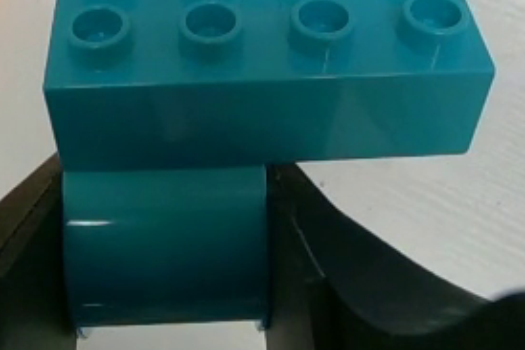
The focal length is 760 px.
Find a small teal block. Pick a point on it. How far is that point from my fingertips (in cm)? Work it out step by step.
Where the fingertips would meet: at (174, 160), depth ≈ 14.9 cm
Small teal block: at (211, 56), depth ≈ 11.0 cm
Ahead = object depth − fingertip depth = 11.0 − 14.9 = -3.9 cm
Right of the fingertips ≈ 0.7 cm
Down from the fingertips ≈ -2.0 cm
Distance = √(ahead² + right² + down²) = √((-3.9)² + 0.7² + (-2.0)²) = 4.4 cm
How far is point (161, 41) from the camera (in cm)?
11.4
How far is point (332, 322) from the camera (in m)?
0.070
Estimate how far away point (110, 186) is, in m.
0.116
